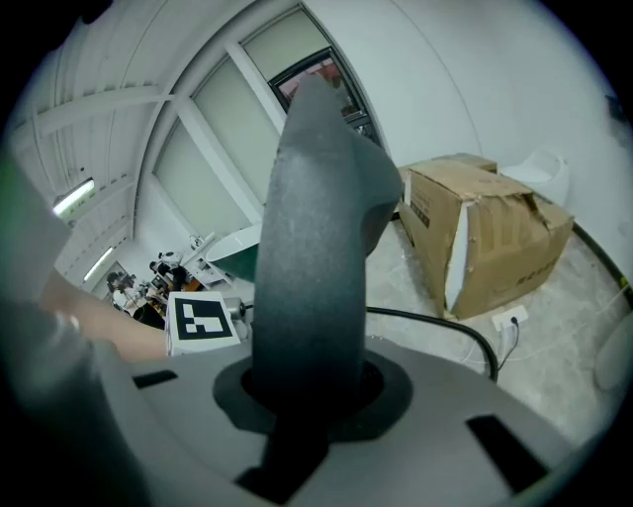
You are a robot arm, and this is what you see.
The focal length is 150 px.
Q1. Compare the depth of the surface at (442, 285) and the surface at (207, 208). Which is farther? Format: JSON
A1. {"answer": "surface at (207, 208)"}

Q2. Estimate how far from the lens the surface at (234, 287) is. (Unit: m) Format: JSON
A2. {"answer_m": 2.09}

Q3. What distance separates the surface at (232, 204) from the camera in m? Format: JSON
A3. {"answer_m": 1.87}

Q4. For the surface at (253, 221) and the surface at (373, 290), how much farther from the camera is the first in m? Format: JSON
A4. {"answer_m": 0.88}

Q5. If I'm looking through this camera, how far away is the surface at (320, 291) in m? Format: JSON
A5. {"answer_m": 0.05}

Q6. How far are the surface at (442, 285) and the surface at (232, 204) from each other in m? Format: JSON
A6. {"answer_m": 2.34}

